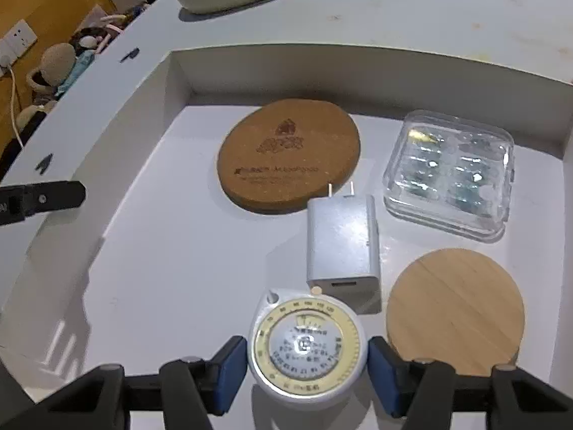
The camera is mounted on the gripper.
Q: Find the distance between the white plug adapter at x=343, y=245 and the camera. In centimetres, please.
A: About 18.2 cm from the camera.
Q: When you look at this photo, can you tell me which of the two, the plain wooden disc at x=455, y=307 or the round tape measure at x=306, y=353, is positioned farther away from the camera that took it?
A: The plain wooden disc is deeper.
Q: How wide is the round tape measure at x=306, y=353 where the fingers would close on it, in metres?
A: About 0.041 m across.
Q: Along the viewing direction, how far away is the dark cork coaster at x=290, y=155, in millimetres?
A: 236 mm, roughly.
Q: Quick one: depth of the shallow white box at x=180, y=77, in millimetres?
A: Looks like 288 mm.
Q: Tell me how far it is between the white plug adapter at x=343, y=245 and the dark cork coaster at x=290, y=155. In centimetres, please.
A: About 8.5 cm, straight-line.
